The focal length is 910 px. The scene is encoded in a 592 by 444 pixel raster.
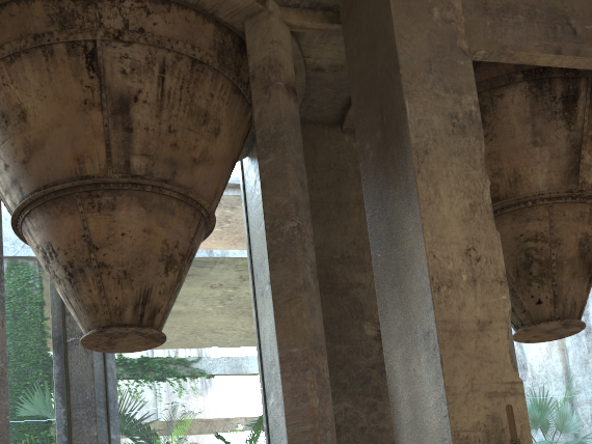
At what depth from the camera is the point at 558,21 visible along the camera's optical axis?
9138 mm

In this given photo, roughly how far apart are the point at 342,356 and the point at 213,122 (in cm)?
283

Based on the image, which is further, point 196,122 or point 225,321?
point 225,321

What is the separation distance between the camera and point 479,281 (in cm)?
672

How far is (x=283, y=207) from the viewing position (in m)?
8.28

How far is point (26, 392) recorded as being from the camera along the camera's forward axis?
44.2 meters

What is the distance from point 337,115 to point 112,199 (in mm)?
3404

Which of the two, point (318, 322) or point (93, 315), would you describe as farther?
point (93, 315)

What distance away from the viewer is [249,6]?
8991 mm

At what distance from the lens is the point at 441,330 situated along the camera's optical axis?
648 centimetres

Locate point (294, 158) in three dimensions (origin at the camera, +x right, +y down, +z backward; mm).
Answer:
(-8, -553, -8521)

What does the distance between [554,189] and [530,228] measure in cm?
47

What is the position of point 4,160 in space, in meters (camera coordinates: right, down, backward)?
(-2.71, -0.54, -8.95)

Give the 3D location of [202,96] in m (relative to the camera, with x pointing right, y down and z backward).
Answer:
(-0.87, -1.14, -9.07)

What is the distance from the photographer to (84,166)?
8632 millimetres

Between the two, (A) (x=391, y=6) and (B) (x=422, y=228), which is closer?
(B) (x=422, y=228)

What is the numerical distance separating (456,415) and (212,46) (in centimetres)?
452

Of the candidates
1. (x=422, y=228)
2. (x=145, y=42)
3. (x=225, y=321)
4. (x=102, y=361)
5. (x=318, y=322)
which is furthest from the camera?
(x=225, y=321)

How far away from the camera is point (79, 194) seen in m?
8.64

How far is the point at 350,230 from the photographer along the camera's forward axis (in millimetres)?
10700

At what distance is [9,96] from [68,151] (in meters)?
0.71

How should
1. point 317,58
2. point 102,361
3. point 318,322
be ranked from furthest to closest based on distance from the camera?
point 102,361
point 317,58
point 318,322

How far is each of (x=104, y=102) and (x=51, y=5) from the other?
0.89 metres
